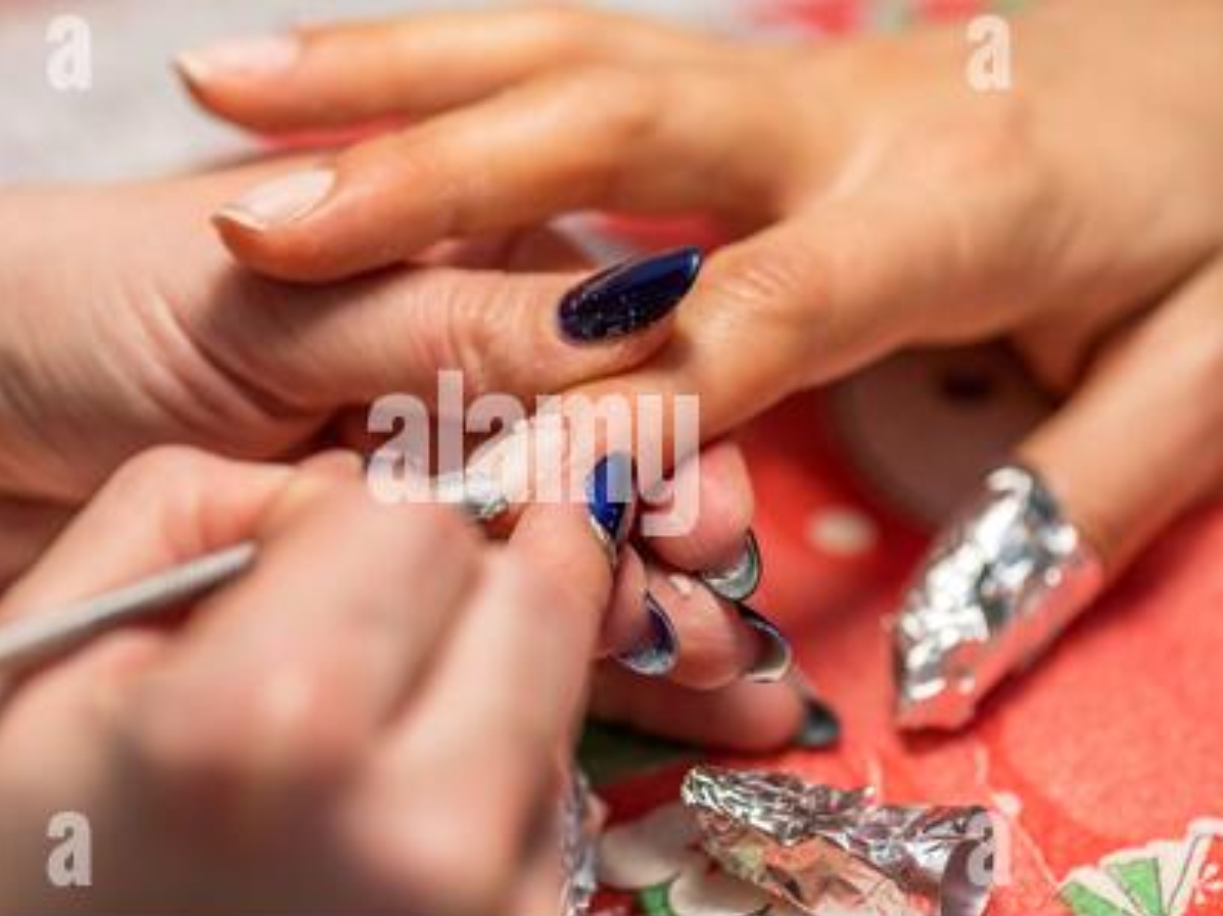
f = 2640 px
At what distance from the camera does the crumpled aluminum foil at (844,847) appear? [millimetres] 352mm.
Determine the distance from the spot at (252,611) to the crumpled aluminum foil at (844,847). [millimetres] 115mm.
Work out how far the spot at (213,525) is from the spot at (280,65). [millimetres] 149mm.
What's the range from the camera to the spot at (252,611)? [millimetres] 268mm.
In this picture, how far from the camera is the spot at (280,65)? [millimetres] 429mm.
